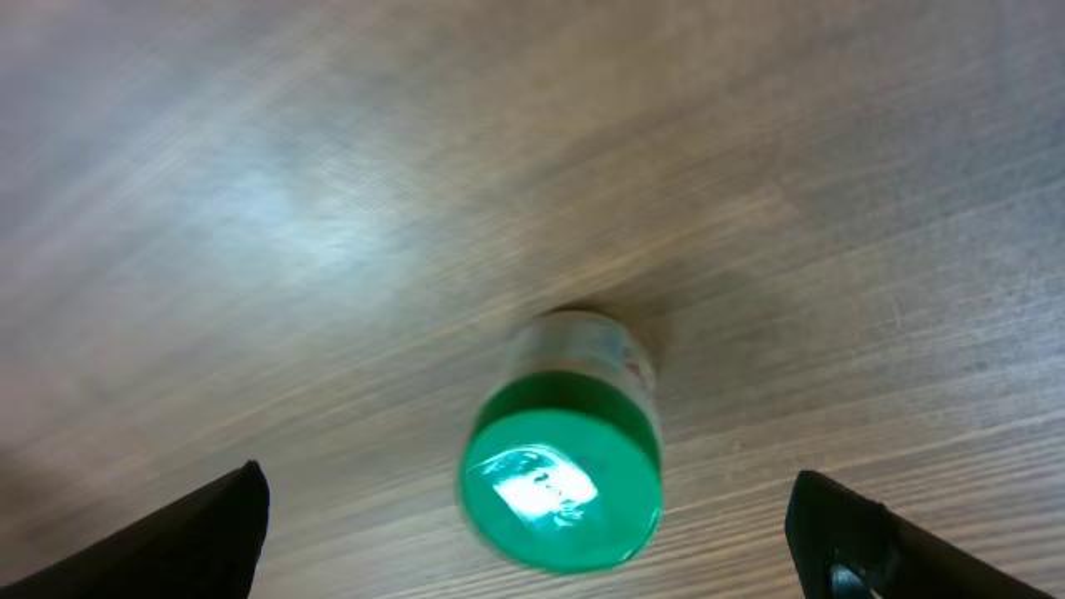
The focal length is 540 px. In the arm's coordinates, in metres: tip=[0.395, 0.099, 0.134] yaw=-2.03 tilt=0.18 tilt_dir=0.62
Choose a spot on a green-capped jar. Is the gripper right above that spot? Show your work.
Green-capped jar: at (559, 468)
Where the gripper would land: (546, 416)
Gap right in the picture ~ 0.004 m
Gap up in the picture ~ -0.012 m
Picture right, in the arm's axes = (cos(yaw), sin(yaw)) = (cos(-2.03), sin(-2.03)) = (-0.443, -0.896)
Picture up, in the arm's axes = (-sin(yaw), cos(yaw)) = (0.896, -0.443)
Move = gap right * picture right + gap up * picture up = 0.004 * (-0.443, -0.896) + (-0.012) * (0.896, -0.443) = (-0.013, 0.002) m
Goal = tip + move = (0.395, 0.099) + (-0.013, 0.002) = (0.382, 0.101) m
Length of the move = sqrt((-0.013)**2 + 0.002**2) = 0.013 m
Lined up (within 0.02 m)? 0.013 < 0.02, so yes
